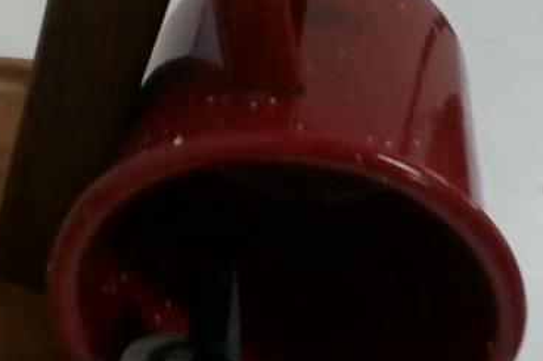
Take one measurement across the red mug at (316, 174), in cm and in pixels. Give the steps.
Real size ~ 8.4 cm
Edges: (142, 95), (516, 266)
Apparent size = sqrt((516 - 142)**2 + (266 - 95)**2) = 411 px
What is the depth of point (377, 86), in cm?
17.5
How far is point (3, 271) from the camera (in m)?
0.239
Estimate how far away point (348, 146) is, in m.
0.156
